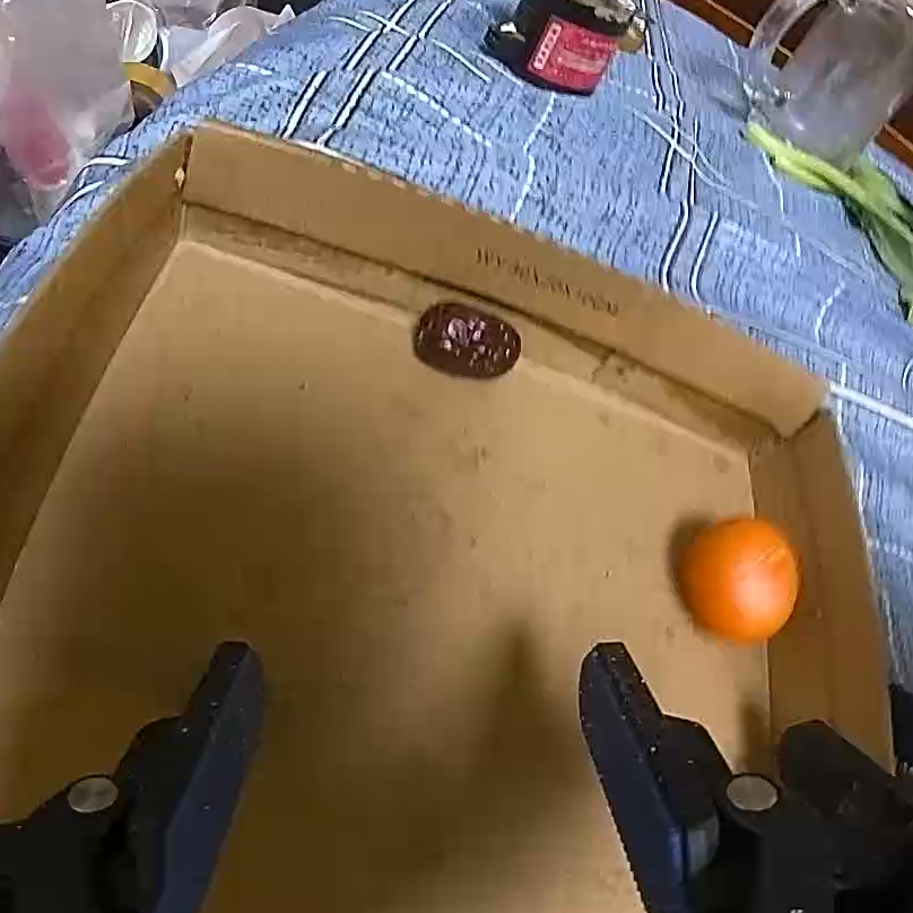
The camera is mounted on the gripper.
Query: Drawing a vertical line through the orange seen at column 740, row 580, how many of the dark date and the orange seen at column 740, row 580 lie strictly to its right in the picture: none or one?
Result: none
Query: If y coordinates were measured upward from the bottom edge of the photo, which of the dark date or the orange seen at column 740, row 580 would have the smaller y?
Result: the orange
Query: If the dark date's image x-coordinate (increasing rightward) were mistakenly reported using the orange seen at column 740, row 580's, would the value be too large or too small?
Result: too large
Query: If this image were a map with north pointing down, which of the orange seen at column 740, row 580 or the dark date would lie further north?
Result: the orange
